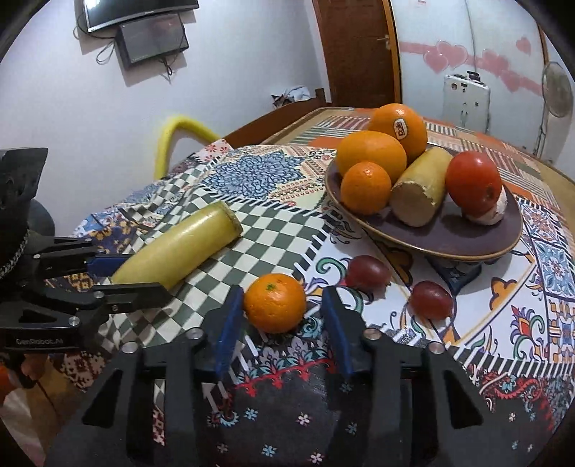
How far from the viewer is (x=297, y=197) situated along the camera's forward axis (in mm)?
220

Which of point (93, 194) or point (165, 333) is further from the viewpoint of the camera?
point (93, 194)

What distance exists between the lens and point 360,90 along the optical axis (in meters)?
2.094

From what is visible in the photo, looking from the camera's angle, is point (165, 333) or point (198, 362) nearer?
point (198, 362)

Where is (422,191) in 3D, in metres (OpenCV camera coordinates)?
(0.093, -0.031, 0.123)

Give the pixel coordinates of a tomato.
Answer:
(473, 181)

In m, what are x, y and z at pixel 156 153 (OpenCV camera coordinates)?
(-0.710, -0.484, 1.056)

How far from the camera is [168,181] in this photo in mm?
352

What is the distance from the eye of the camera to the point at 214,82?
3.880ft

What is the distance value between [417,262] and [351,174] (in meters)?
0.076

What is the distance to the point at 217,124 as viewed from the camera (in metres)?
1.348

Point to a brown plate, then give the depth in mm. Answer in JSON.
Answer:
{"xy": [449, 241], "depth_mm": 123}

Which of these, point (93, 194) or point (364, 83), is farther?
point (364, 83)

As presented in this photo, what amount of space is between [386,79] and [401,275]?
105.92 inches

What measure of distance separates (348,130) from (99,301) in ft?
3.182

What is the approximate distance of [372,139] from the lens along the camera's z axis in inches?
6.19

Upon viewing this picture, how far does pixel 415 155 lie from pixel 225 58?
1.642 meters

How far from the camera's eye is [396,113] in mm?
167

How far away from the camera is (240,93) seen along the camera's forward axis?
140.7cm
